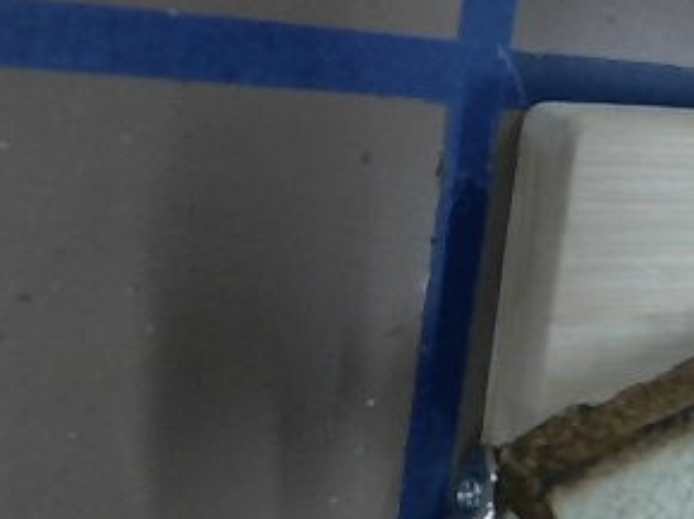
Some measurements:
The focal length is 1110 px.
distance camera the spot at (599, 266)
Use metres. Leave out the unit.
0.186
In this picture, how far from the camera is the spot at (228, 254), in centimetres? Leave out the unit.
17.8
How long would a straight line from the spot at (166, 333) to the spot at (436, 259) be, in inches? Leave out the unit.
1.9
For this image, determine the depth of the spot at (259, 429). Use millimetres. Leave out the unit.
188
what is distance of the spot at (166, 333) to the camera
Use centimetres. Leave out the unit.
17.8
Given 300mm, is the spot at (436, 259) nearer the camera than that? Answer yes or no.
yes
